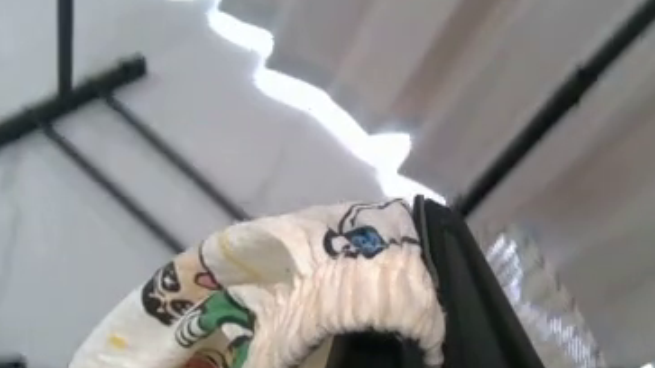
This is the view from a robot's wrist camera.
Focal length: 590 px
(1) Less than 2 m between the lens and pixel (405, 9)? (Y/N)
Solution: Y.
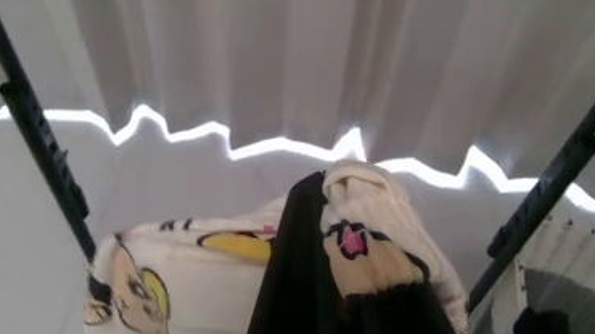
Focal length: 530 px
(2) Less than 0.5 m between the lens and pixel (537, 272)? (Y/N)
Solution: N.
